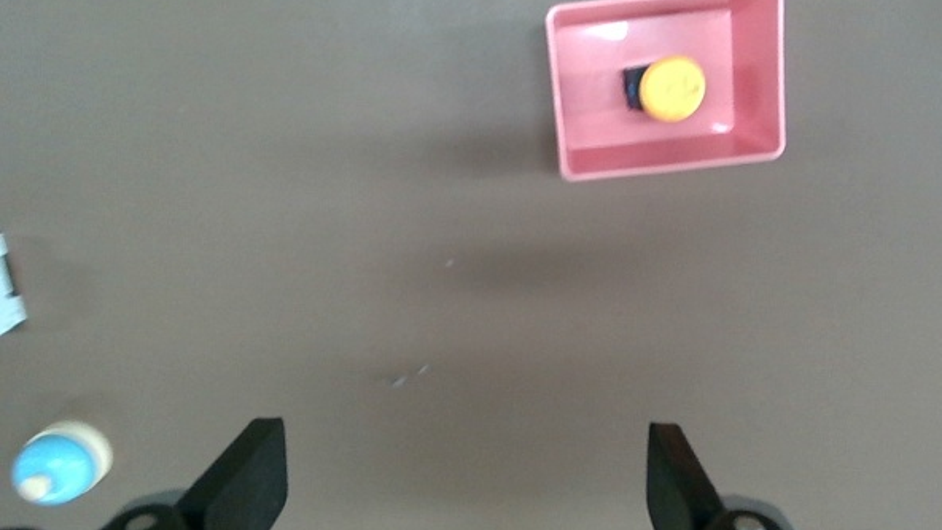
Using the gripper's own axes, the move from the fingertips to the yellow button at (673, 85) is 11.0 cm right, 11.3 cm up and 22.0 cm forward.
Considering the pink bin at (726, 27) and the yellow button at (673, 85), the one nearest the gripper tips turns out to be the yellow button.
